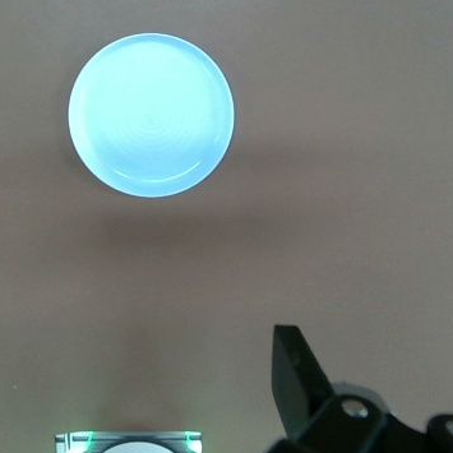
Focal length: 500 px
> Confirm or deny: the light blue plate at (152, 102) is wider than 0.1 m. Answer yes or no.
yes
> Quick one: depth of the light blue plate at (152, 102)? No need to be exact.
approximately 0.56 m
